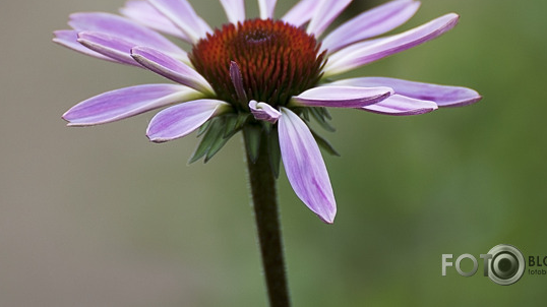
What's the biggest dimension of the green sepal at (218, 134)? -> My estimate is 1.5cm.
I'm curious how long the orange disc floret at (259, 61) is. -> Somewhere around 2.9cm.
